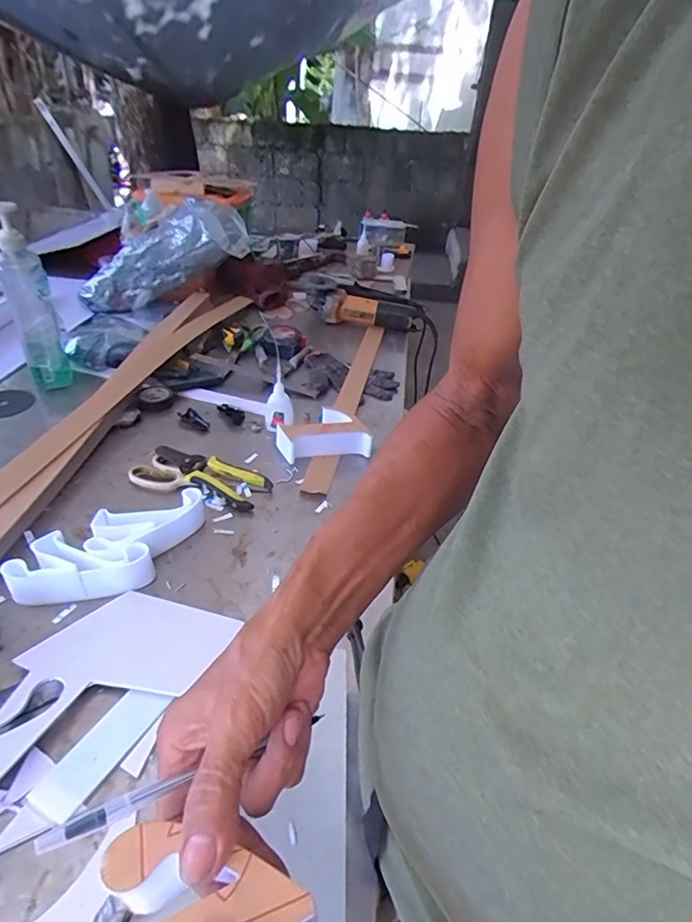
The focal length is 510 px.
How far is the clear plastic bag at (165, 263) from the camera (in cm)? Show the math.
Opposite edges: (80, 298), (241, 216)
Real span ≈ 40.7 cm
Apparent span = √((241 - 80)² + (298 - 216)²) = 181 px
Distance = focal length × real span / apparent span = 510 × 40.7 / 181 = 114.7 cm
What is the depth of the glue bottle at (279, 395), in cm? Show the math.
Opposite edges: (276, 346), (276, 428)
Real span ≈ 12.7 cm
Apparent span = 428 - 346 = 82 px
Distance = focal length × real span / apparent span = 510 × 12.7 / 82 = 79.0 cm
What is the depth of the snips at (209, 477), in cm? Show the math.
Opposite edges: (154, 451), (269, 493)
Real span ≈ 16.7 cm
Apparent span = √((269 - 154)² + (493 - 451)²) = 122 px
Distance = focal length × real span / apparent span = 510 × 16.7 / 122 = 69.8 cm
